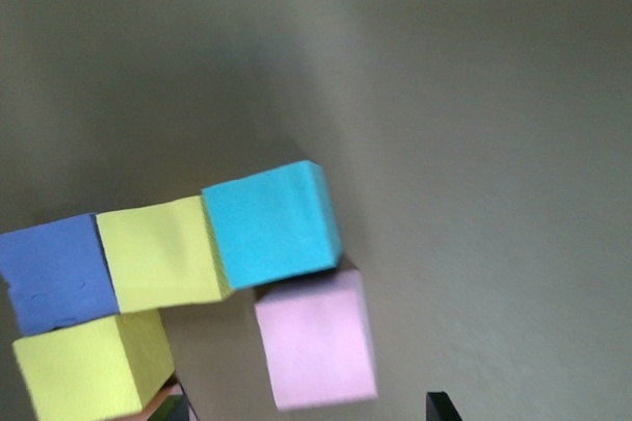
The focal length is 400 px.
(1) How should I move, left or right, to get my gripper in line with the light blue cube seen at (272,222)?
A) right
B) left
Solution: B) left
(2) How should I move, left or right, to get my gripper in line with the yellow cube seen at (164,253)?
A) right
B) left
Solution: B) left
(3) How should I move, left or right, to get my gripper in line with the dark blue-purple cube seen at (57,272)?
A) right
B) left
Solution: B) left
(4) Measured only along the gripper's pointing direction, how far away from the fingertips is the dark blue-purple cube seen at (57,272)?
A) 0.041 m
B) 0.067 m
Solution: B) 0.067 m
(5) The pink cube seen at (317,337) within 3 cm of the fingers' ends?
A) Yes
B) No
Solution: B) No
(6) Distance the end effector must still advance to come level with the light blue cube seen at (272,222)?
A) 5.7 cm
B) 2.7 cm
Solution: A) 5.7 cm
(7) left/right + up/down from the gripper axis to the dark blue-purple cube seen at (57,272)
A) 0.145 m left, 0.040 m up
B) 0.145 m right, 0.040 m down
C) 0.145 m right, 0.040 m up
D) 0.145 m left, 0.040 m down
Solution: A) 0.145 m left, 0.040 m up
